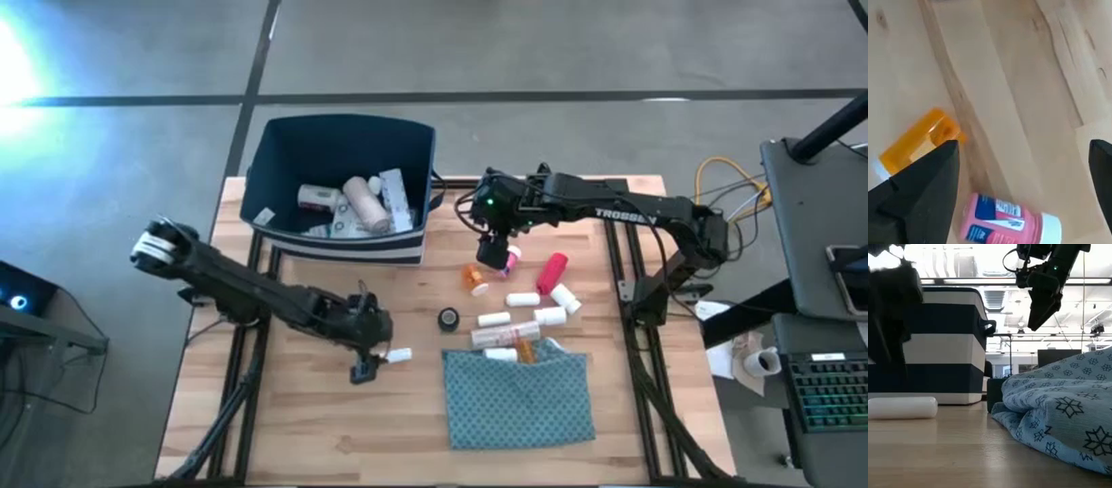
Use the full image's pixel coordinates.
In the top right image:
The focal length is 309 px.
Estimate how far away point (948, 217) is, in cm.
8.9
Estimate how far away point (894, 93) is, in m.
0.276
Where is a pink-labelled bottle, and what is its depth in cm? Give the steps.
Position in the image: (1010, 226)
Opposite edges: (964, 214), (1061, 242)
Size in pixels = sqrt((1061 - 964)^2 + (242 - 214)^2) = 101 px
Physical size: about 8.0 cm
Depth = focal length * physical size / size in pixels = 309 * 8.0 / 101 = 24.5 cm
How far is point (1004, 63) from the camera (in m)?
0.292
